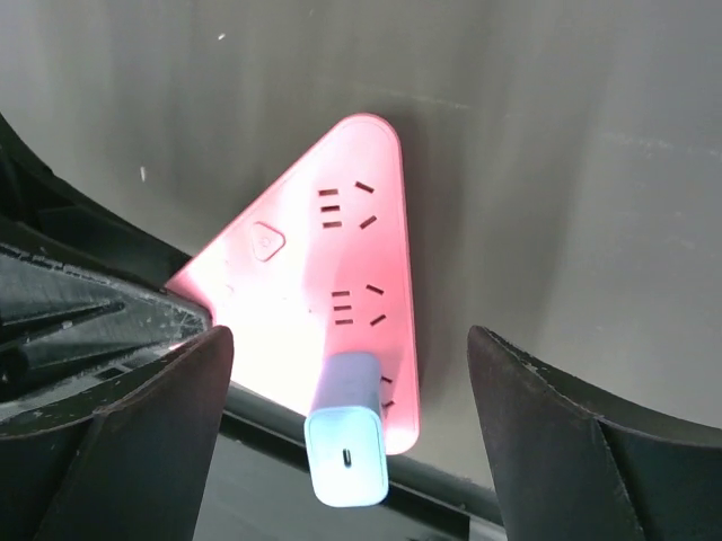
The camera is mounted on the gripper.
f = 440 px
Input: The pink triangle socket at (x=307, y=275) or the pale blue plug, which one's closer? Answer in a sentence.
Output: Pretty sure it's the pale blue plug.
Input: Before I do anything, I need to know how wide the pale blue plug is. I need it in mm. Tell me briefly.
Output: Somewhere near 27 millimeters.
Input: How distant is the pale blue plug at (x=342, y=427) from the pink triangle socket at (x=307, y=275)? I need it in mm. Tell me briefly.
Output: approx 61 millimeters
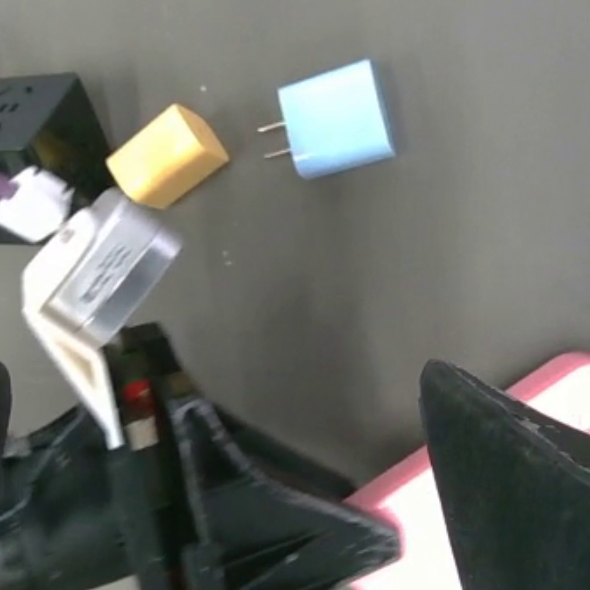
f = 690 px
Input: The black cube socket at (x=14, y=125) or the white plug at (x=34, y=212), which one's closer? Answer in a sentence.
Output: Pretty sure it's the white plug.
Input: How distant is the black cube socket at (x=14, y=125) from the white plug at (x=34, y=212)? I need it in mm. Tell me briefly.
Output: approx 83 millimeters
